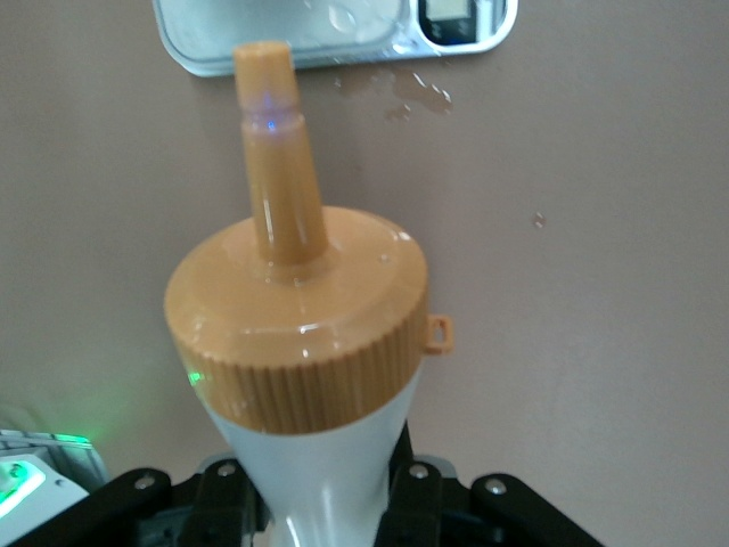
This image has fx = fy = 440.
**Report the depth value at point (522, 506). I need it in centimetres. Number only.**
10.0

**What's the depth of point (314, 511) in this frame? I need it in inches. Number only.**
4.3

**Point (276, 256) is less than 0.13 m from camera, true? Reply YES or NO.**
YES

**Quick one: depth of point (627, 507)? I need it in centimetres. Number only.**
37.3

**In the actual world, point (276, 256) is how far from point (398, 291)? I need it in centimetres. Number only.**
2.6

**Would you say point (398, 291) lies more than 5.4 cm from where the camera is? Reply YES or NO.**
YES

